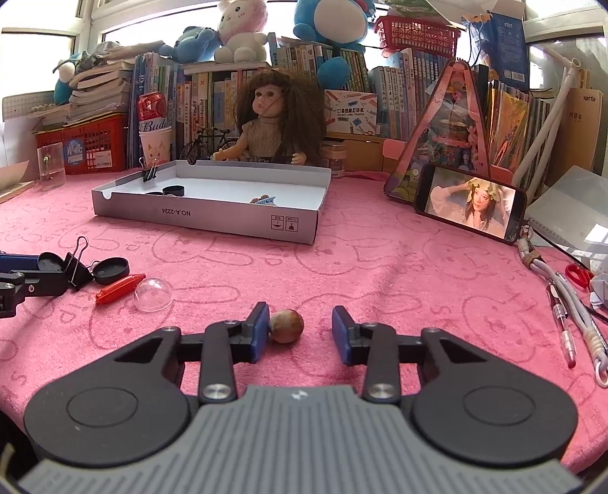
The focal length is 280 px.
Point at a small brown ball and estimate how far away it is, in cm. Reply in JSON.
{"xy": [287, 325], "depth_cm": 15.4}
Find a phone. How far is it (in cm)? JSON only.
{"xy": [469, 201], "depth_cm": 35.1}
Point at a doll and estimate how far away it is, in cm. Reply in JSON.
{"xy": [272, 121], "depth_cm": 51.0}
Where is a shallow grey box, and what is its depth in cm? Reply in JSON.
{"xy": [213, 218], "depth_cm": 28.3}
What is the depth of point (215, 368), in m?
0.066
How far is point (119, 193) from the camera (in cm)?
29.0
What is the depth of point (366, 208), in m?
0.399
